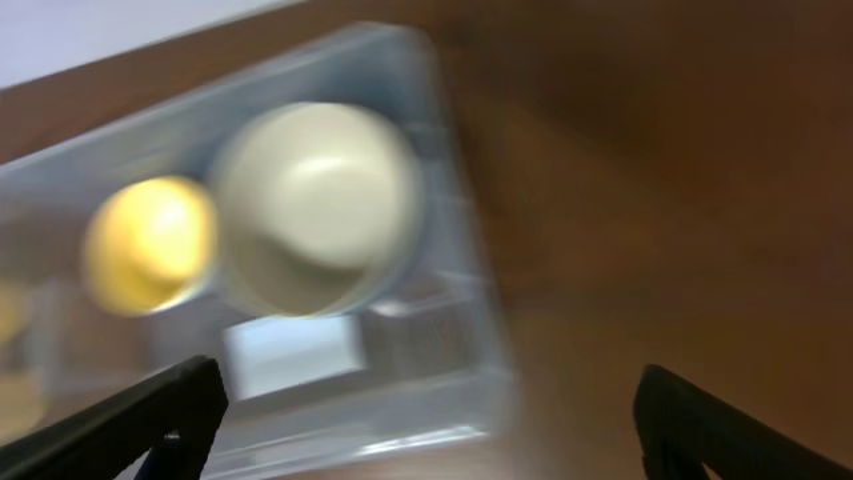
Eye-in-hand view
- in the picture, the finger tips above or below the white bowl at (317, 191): below
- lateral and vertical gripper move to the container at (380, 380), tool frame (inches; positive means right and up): (-1.6, -8.2)
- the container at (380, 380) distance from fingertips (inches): 12.3
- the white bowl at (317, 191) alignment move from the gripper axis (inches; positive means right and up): (-3.8, -2.1)
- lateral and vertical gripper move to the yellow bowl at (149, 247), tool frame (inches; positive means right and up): (-10.7, -4.4)
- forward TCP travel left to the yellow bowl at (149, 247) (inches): 12.1
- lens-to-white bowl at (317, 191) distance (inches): 15.4
